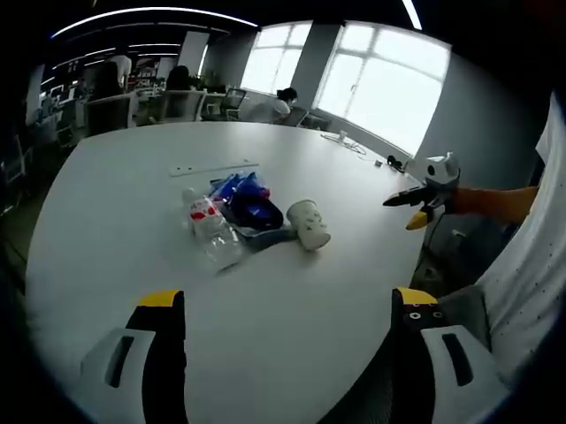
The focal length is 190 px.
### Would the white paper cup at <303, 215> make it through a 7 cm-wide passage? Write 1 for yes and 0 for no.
1

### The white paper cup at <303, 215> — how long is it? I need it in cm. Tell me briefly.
Probably 9.6 cm.

